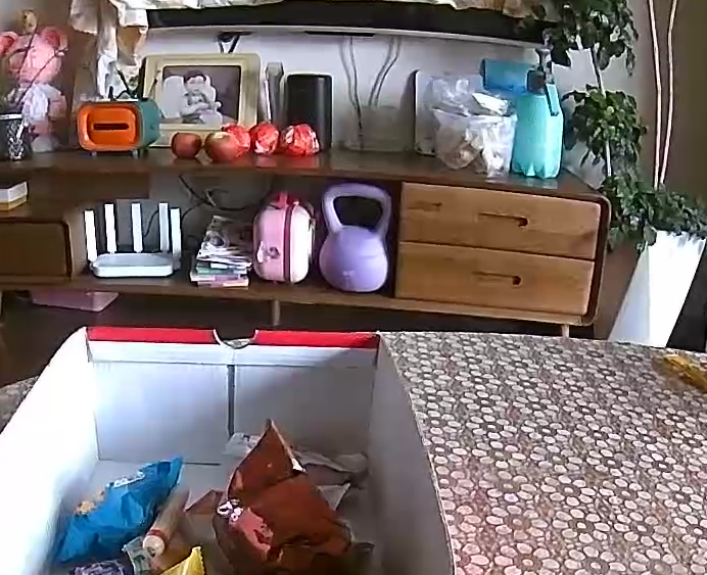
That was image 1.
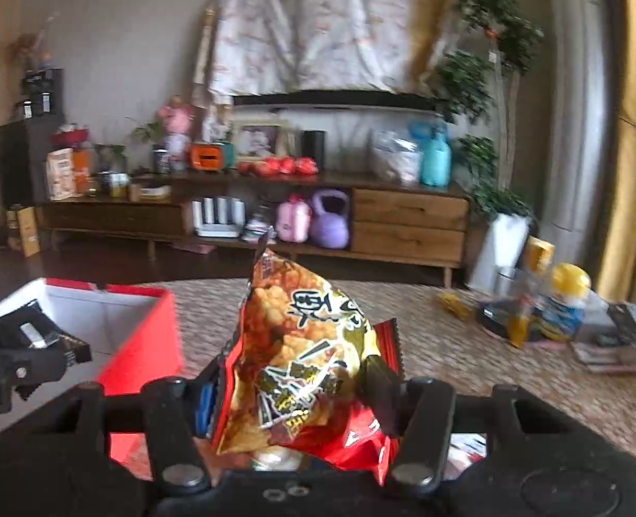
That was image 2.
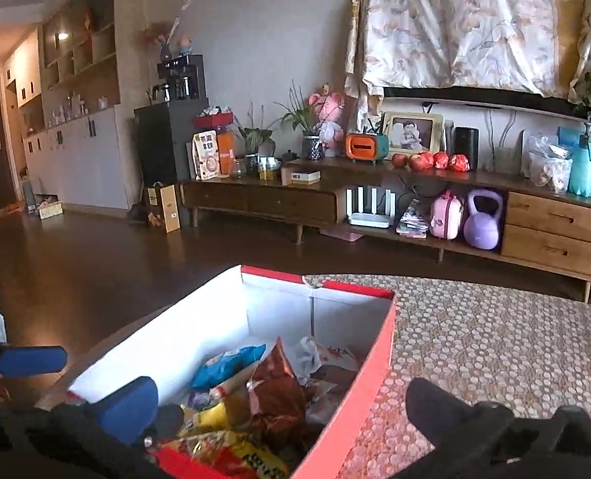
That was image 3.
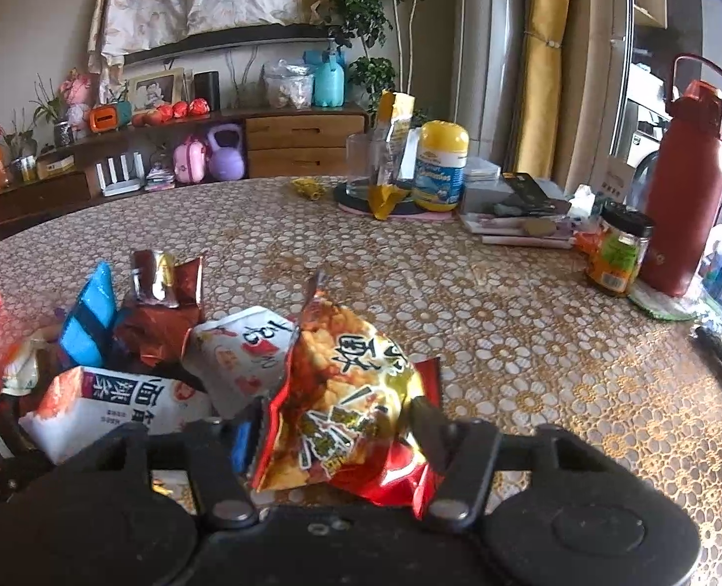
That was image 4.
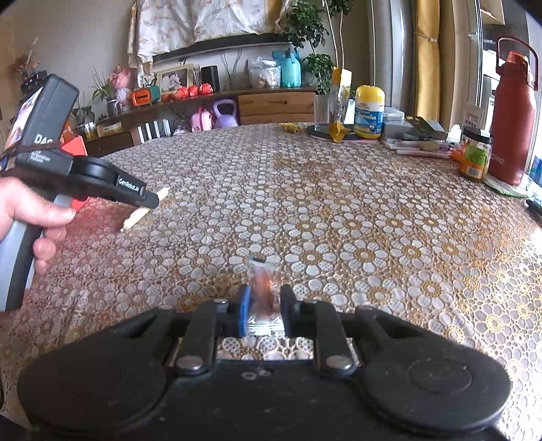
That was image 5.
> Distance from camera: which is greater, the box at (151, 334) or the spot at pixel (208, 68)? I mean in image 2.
The spot at pixel (208, 68)
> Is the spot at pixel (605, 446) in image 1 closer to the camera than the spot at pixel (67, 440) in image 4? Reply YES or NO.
NO
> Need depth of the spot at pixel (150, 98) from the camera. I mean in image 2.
2.00 m
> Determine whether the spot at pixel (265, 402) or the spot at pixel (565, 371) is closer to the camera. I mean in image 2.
The spot at pixel (265, 402)
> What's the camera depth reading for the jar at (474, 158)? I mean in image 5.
0.30 m
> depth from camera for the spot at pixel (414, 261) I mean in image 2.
1.69 m
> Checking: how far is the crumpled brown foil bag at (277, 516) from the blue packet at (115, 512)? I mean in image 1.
0.11 m
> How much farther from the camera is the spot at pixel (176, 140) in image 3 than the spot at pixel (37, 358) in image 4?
2.26 m
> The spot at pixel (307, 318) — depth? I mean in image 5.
0.10 m
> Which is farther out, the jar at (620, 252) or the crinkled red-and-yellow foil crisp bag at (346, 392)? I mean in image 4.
The jar
